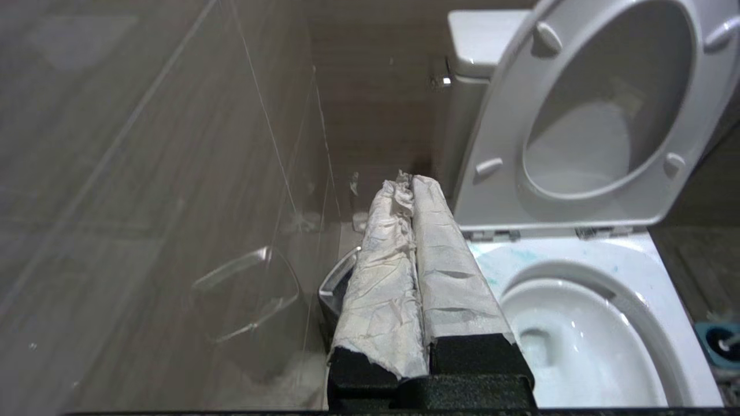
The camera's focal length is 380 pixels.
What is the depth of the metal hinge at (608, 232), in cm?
74.0
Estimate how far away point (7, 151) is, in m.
0.163
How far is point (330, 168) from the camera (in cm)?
111.8
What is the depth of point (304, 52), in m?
0.762
